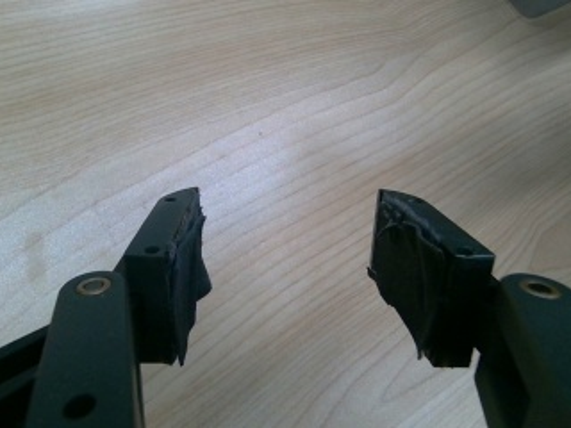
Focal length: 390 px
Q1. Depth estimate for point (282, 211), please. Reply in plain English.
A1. The estimated depth of point (282, 211) from the camera is 16.2 centimetres.

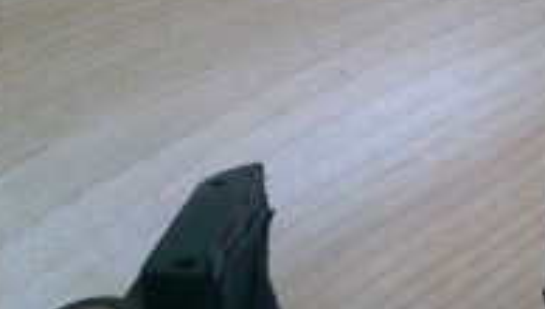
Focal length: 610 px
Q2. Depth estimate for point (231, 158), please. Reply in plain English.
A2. The estimated depth of point (231, 158) from the camera is 15.2 centimetres.

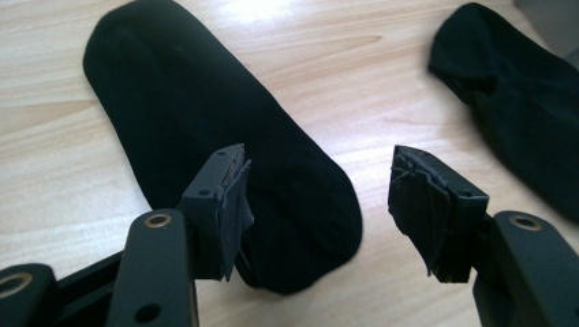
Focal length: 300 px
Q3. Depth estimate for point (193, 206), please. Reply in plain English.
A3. The estimated depth of point (193, 206) from the camera is 7.3 centimetres.

